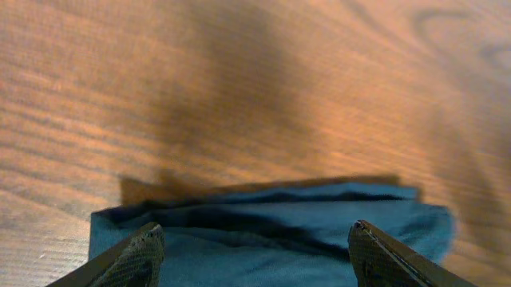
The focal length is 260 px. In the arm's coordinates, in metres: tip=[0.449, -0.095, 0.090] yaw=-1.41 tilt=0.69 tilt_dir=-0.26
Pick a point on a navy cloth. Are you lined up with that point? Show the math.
Navy cloth: at (263, 238)
Spot straight below the gripper: (214, 212)
Error right in the picture ≈ 0.036 m
Error up in the picture ≈ -0.020 m
Picture right, in the arm's axes = (cos(yaw), sin(yaw)) = (cos(-1.41), sin(-1.41)) = (0.160, -0.987)
Picture up, in the arm's axes = (-sin(yaw), cos(yaw)) = (0.987, 0.160)
Move = error right × picture right + error up × picture up = 0.036 × (0.160, -0.987) + (-0.020) × (0.987, 0.160) = (-0.014, -0.039) m
Goal = tip + move = (0.449, -0.095) + (-0.014, -0.039) = (0.435, -0.134) m
Distance to move = √((-0.014)² + (-0.039)²) = 0.041 m
Lined up (within 0.02 m)? 0.041 ≥ 0.02, so no
